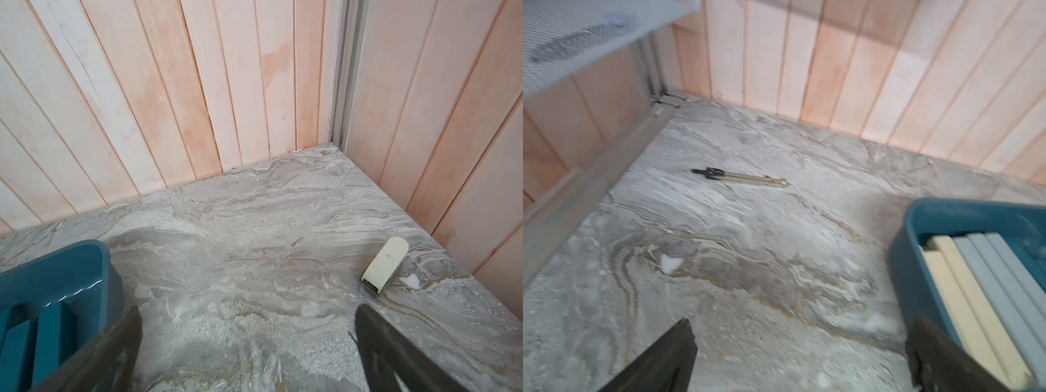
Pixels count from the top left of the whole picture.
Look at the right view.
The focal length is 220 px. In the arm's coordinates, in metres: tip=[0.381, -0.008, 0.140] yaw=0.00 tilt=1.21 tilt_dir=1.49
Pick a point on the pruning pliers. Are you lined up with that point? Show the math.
Pruning pliers: pixel (717, 173)
Spot straight below the gripper: (772, 368)
Offset right in the picture: about -0.094 m
Offset up in the picture: about 0.200 m
Picture right, in the arm's axes = (cos(yaw), sin(yaw)) = (cos(0.00), sin(0.00)) = (1.000, 0.000)
Picture up, in the arm's axes = (-sin(yaw), cos(yaw)) = (0.000, 1.000)
Move = offset right * picture right + offset up * picture up = -0.094 * (1.000, 0.000) + 0.200 * (0.000, 1.000) = (-0.094, 0.200) m
Goal = tip + move = (0.381, -0.008) + (-0.094, 0.200) = (0.287, 0.192) m
Distance to move = sqrt((-0.094)^2 + 0.200^2) = 0.221 m
Lined up (within 0.02 m)? 0.221 >= 0.02, so no
